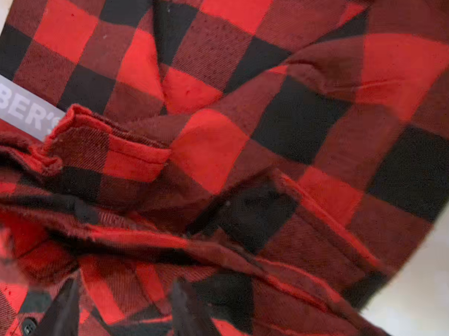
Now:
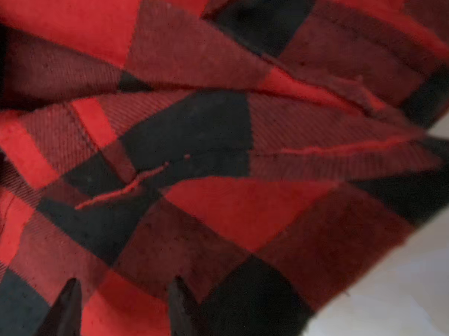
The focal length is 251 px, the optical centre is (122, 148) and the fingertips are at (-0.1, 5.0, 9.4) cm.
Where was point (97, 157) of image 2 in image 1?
[151, 307]
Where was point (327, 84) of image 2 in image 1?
[303, 286]
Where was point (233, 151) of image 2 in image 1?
[242, 313]
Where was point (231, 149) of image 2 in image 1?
[241, 312]
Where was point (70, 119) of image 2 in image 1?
[136, 281]
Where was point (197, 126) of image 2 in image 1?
[219, 293]
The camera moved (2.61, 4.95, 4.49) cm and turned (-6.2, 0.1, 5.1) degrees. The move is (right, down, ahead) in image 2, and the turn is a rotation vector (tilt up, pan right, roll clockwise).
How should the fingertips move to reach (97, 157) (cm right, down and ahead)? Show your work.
In image 1: (151, 307)
Lens distortion: small, but non-square pixels can throw off triangulation
Estimated depth ≈ 8.3 cm
Right of the camera = (x - centre x) * depth / focal length = (97 - 122) * 8.3 / 251 = -0.8 cm
Down from the camera = (y - centre y) * depth / focal length = (157 - 148) * 8.3 / 251 = 0.3 cm
Offset = (right, down, depth) - fingertips = (-0.8, 0.3, 8.3) - (-0.1, 5.0, 9.4) = (-0.7, -4.7, -1.1) cm
Between the fingers? no
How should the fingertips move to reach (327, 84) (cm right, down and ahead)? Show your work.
In image 1: (303, 286)
Lens distortion: small, but non-square pixels can throw off triangulation
Estimated depth ≈ 6.6 cm
Right of the camera = (x - centre x) * depth / focal length = (327 - 122) * 6.6 / 251 = 5.4 cm
Down from the camera = (y - centre y) * depth / focal length = (84 - 148) * 6.6 / 251 = -1.7 cm
Offset = (right, down, depth) - fingertips = (5.4, -1.7, 6.6) - (-0.1, 5.0, 9.4) = (5.5, -6.7, -2.8) cm
Between the fingers? no
